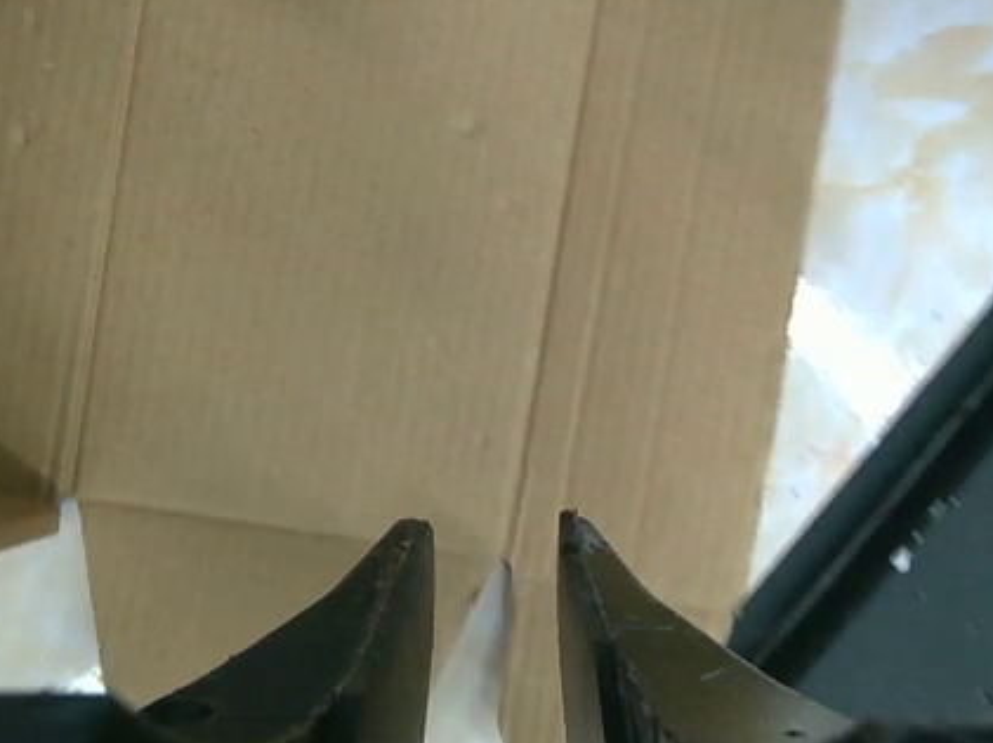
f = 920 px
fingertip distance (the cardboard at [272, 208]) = 86 millimetres
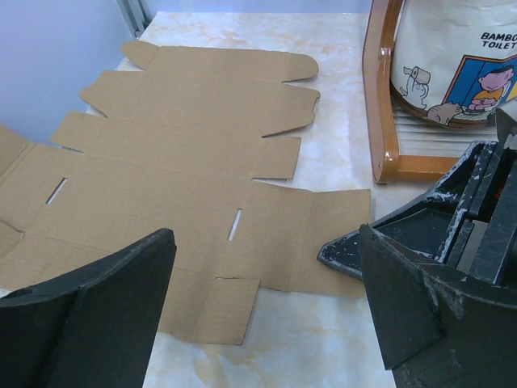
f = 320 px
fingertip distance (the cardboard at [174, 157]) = 185 millimetres
